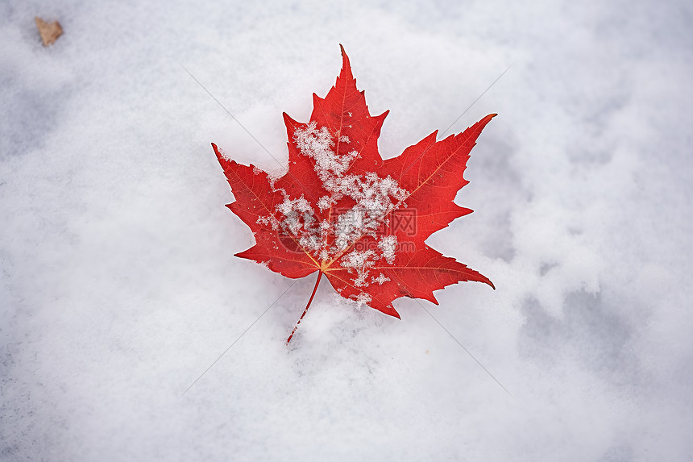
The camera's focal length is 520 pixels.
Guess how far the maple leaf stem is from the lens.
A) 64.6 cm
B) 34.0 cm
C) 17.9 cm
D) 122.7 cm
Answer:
C
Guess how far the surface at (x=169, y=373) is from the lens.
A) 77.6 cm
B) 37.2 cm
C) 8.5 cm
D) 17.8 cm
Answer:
D
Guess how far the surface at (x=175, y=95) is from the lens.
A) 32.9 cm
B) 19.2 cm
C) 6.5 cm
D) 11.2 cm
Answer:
B
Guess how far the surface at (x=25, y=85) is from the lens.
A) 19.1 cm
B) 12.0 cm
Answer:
A
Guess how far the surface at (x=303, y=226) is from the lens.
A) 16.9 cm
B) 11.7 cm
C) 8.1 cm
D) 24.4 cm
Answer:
A
